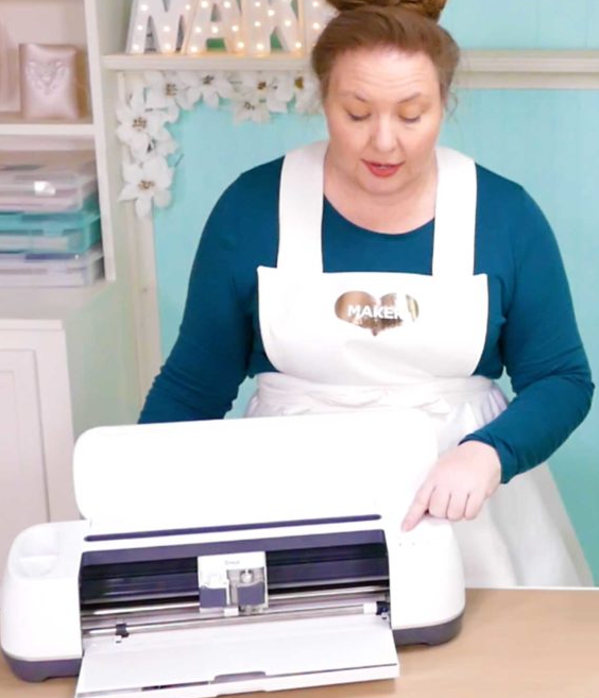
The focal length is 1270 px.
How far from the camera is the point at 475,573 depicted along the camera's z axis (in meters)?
1.67

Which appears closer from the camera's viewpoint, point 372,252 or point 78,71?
point 372,252

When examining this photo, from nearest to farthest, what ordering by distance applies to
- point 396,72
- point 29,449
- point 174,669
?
point 174,669 → point 396,72 → point 29,449

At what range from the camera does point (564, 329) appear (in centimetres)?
173

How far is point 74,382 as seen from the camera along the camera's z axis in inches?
89.8

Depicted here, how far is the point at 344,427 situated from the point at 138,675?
335mm

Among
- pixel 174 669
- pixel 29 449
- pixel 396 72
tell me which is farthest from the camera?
pixel 29 449

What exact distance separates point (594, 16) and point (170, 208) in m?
0.91

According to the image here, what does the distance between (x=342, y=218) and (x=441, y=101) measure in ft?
0.74

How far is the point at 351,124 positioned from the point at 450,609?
2.14ft

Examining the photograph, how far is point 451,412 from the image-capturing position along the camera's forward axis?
1.78m

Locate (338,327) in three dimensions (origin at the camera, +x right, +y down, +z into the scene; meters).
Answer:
(0.05, -0.03, 1.73)

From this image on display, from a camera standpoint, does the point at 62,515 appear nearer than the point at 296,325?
No

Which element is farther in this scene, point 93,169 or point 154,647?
point 93,169

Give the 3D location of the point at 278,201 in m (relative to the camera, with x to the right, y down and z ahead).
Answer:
(-0.03, -0.21, 1.79)

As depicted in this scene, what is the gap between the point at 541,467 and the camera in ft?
6.49

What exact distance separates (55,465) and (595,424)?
3.63ft

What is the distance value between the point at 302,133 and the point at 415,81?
95 centimetres

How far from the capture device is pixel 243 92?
8.13 feet

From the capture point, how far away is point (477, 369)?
72.0 inches

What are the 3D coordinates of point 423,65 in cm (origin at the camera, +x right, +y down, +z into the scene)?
(16, -36, 159)

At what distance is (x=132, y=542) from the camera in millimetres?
1222

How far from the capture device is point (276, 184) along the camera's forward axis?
1.81 m
